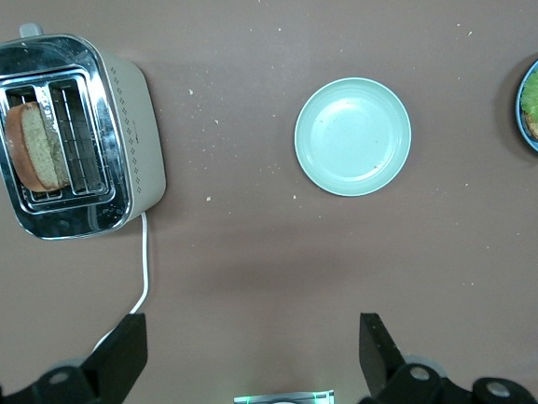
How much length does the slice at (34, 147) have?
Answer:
I'd put the slice at (34, 147) at 100 millimeters.
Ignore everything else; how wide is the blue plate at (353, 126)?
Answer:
196 millimeters or so.
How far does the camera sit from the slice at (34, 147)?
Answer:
Depth: 404 millimeters.
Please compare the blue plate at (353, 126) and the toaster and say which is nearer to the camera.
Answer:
the toaster
